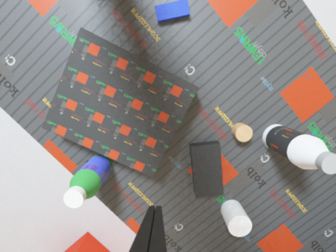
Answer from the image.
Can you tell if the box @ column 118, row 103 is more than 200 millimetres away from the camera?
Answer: yes
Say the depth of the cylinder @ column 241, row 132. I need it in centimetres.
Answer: about 41.4 centimetres
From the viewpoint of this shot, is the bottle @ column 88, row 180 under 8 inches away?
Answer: no
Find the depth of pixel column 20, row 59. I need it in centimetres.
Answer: about 41.2 centimetres
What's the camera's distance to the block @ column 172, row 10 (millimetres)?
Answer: about 385 millimetres
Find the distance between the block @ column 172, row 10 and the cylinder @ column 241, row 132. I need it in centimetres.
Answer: about 26.6 centimetres
